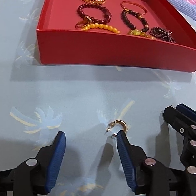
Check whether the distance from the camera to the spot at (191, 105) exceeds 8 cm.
Yes
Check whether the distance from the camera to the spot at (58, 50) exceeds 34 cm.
No
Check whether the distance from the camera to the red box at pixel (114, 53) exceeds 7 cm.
Yes
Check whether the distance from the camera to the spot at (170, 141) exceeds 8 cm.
Yes
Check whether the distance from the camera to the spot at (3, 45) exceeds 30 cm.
No
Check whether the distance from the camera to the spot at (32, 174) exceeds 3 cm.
Yes
